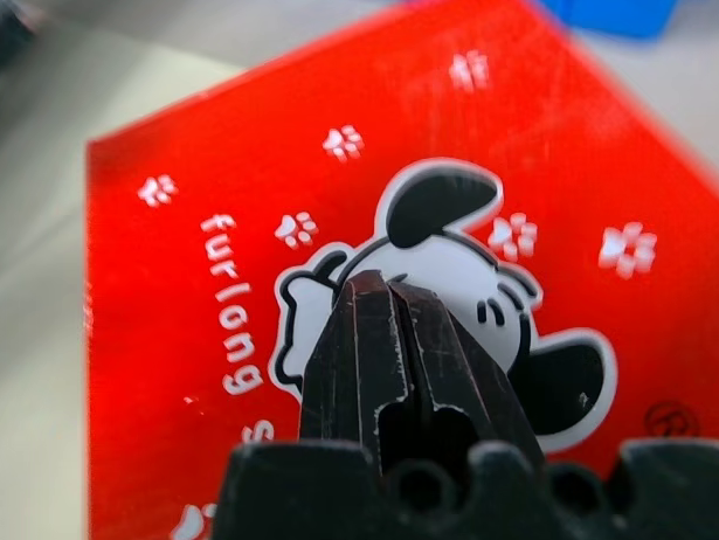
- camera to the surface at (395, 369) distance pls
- About 6.6 centimeters
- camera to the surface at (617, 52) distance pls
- About 20.9 centimeters
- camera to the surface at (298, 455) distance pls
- About 5.5 centimeters
